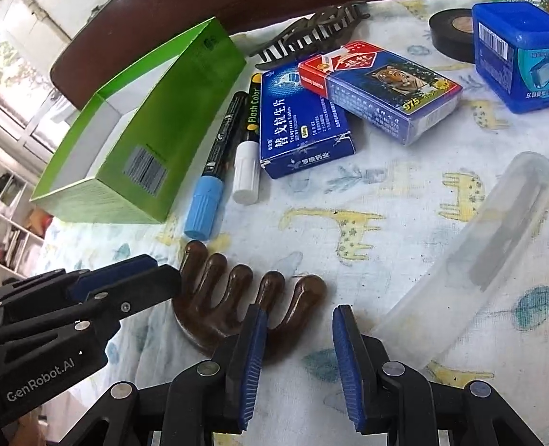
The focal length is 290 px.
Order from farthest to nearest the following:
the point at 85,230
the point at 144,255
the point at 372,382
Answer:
the point at 85,230 → the point at 144,255 → the point at 372,382

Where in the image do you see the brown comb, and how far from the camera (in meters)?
[217, 316], 0.136 meters

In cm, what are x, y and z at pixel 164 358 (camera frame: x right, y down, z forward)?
(-6.6, 7.8, 15.2)

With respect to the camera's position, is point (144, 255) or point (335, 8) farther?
point (335, 8)

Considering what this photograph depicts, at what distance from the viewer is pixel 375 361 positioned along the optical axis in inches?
3.23

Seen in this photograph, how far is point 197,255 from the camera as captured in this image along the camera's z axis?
159 millimetres

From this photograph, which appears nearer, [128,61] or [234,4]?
[234,4]

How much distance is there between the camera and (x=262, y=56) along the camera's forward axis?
0.806 ft

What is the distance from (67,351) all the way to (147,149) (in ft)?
0.52

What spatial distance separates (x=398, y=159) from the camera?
0.476 ft

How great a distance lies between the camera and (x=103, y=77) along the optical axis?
1.182 feet

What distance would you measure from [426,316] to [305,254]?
0.07m

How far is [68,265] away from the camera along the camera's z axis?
28.1 centimetres

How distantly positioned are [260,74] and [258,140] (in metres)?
0.08

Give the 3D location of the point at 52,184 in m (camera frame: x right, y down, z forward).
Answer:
(-0.320, -0.058, 0.333)

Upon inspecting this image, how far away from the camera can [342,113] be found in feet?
0.52

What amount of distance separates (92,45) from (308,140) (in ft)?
1.25

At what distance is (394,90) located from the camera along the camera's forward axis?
0.14 m
